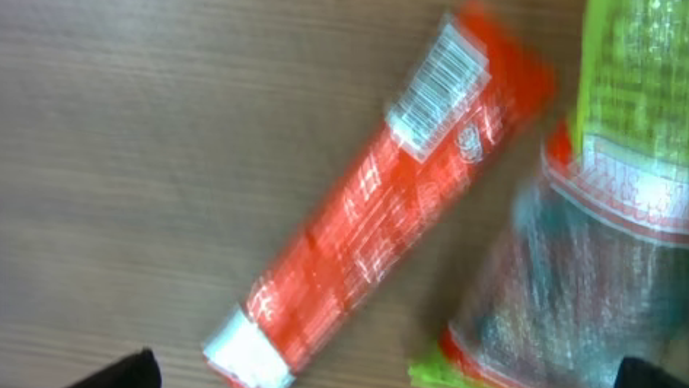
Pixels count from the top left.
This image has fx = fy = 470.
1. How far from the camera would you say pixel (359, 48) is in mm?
143 millimetres
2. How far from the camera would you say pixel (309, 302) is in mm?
163 millimetres
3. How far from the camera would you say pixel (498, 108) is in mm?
138 millimetres
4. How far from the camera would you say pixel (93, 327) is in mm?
193 millimetres
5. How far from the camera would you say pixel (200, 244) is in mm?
173 millimetres
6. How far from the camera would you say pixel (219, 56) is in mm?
151 millimetres
